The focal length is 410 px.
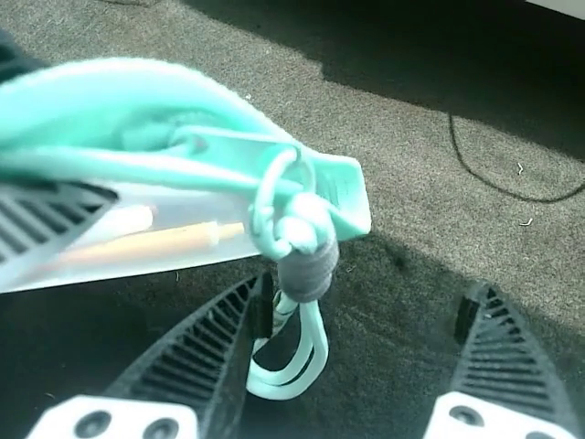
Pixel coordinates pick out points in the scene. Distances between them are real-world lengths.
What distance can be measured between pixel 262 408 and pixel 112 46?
28.8 cm

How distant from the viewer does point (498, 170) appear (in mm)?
265

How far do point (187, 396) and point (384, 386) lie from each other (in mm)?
150

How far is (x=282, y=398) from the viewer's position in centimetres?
20.0

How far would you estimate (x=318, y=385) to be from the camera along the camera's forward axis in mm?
209

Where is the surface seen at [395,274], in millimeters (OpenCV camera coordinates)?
(60, 35, 235)

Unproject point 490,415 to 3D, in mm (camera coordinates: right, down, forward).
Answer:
(36, 36, 74)

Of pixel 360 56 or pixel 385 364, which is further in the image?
pixel 360 56

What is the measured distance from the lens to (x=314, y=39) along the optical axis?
327 mm

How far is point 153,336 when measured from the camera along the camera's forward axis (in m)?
0.21

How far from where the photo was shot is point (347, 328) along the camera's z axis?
222 millimetres

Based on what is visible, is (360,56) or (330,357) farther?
(360,56)

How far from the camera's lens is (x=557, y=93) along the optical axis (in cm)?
29.2

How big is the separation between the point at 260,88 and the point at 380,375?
209 mm

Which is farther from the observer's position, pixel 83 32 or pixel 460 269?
pixel 83 32

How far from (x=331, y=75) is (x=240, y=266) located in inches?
6.43

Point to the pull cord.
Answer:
[292,365]

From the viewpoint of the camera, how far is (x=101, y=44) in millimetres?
320

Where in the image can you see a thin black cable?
(526, 198)
